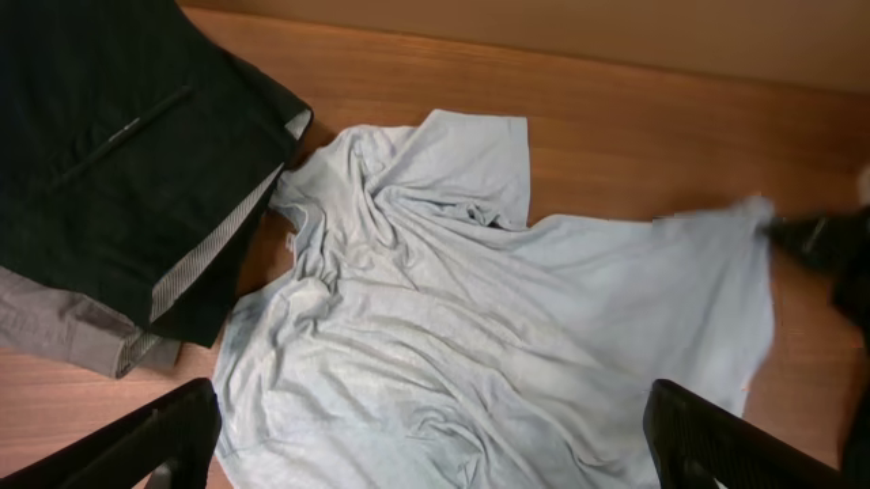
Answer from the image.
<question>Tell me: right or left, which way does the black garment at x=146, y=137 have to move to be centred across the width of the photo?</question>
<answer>Right.</answer>
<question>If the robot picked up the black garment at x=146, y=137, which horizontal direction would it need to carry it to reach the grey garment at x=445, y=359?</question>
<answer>Right.</answer>
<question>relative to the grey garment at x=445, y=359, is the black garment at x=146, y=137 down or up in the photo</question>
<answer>Up.</answer>
